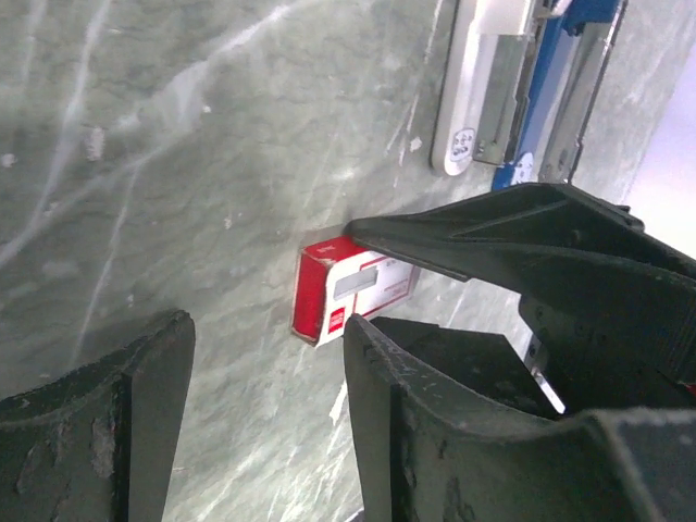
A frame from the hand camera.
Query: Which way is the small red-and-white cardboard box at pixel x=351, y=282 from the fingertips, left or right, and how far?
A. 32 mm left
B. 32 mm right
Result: B
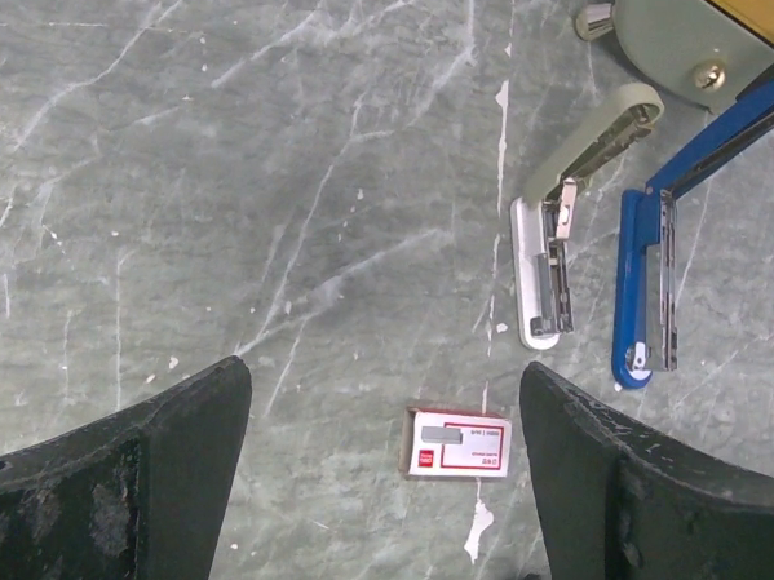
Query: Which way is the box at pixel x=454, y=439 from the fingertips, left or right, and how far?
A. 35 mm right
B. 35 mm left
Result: A
